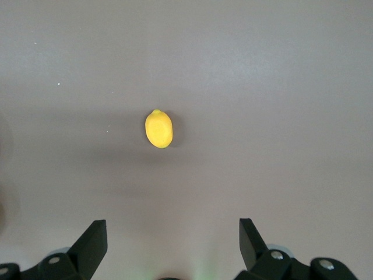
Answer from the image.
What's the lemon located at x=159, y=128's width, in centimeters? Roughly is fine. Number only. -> 6
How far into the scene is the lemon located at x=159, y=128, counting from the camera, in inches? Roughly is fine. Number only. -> 20
